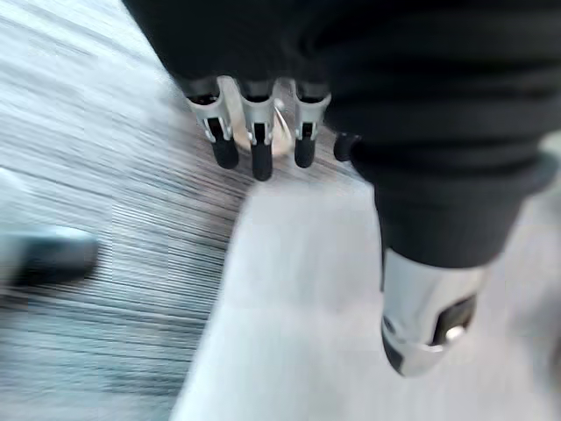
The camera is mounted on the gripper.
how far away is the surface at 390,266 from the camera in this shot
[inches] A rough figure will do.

3

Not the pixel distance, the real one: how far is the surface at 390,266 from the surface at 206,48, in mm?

79

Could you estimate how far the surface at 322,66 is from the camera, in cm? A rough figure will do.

6

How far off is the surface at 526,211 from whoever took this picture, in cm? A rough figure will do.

19

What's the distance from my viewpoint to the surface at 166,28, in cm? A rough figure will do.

7

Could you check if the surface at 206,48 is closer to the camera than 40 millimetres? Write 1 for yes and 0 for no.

0

